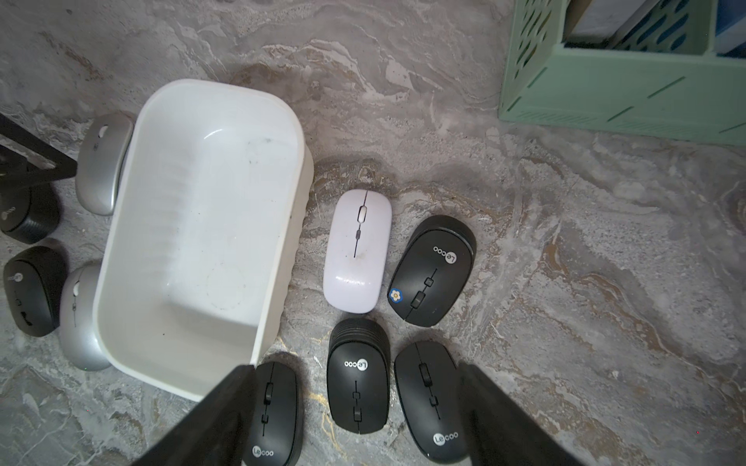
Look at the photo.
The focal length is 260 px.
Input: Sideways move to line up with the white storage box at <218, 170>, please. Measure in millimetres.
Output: Left: 157 millimetres
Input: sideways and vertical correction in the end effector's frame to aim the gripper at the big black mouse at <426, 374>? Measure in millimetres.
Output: Right: 59 millimetres, down: 124 millimetres
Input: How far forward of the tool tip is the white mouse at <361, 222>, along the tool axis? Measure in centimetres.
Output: ~15.9 centimetres
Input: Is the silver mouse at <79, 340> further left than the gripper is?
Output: Yep
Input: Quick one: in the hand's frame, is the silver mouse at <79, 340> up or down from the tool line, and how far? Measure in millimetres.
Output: Down: 141 millimetres
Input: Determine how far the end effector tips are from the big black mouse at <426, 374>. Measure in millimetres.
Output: ~165 millimetres
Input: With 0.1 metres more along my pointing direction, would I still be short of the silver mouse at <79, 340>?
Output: Yep
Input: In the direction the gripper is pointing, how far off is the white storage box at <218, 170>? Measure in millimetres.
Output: ~224 millimetres
